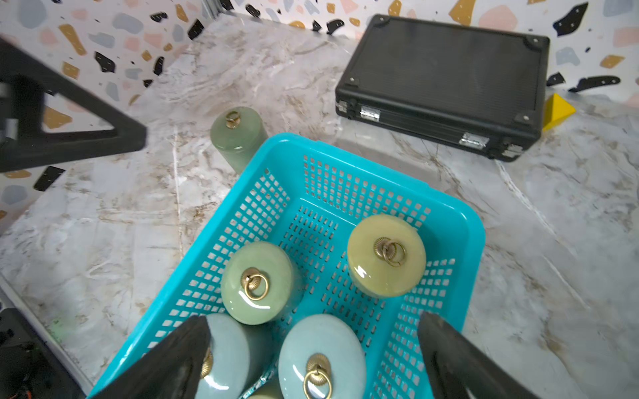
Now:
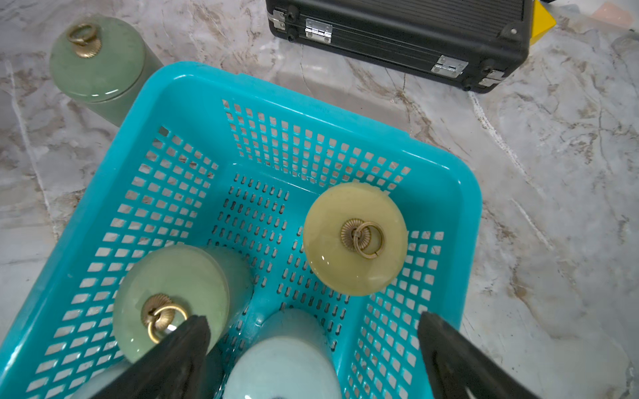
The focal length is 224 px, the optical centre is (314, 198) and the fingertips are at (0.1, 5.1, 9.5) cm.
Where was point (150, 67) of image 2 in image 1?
[262, 134]
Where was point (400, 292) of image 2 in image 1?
[421, 307]
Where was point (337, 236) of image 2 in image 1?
[371, 247]
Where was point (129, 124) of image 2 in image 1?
[251, 165]
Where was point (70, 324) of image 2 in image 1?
[190, 289]
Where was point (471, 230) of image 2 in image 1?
[474, 257]
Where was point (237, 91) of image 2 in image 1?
[314, 150]
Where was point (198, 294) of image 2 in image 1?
[275, 272]
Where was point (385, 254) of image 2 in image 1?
[406, 265]
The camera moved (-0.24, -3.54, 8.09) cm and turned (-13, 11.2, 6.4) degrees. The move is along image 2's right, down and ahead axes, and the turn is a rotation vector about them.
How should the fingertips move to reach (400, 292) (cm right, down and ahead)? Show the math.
Match in image 1: (421, 307)
Lens distortion: small
With the camera's turn undone = (421, 307) rotated by (13, -11.2, -6.4) degrees = (373, 236)
Shift in y = 236 - 292 = -56 px
Pixels from centre = 236 - 198 = 38 px
Depth = (focal length · move down - pixels from centre · move ahead) / shift = (224 · (-3.54) - 38 · 8.09) / (-56) = (-792.96 - 307.42) / (-56) = -1100.38 / (-56) = 19.6 cm
Right of the camera ≈ 7.5 cm
Down from the camera ≈ 7.7 cm
From the fingertips = (right, down, depth) - fingertips = (7.5, 7.7, 19.6) - (0.1, 5.1, 9.5) = (7.4, 2.6, 10.1) cm
Between the fingers? no
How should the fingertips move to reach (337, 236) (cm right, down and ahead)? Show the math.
Match in image 1: (371, 247)
Lens distortion: small
With the camera's turn undone = (371, 247) rotated by (13, -11.2, -6.4) degrees = (327, 191)
Shift in y = 191 - 236 = -45 px
Pixels from centre = 191 - 198 = -7 px
Depth = (focal length · move down - pixels from centre · move ahead) / shift = (224 · (-3.54) - (-7) · 8.09) / (-45) = (-792.96 - (-56.63)) / (-45) = -736.33 / (-45) = 16.4 cm
Right of the camera ≈ 1.7 cm
Down from the camera ≈ 2.6 cm
From the fingertips = (right, down, depth) - fingertips = (1.7, 2.6, 16.4) - (0.1, 5.1, 9.5) = (1.6, -2.5, 6.9) cm
Between the fingers? no
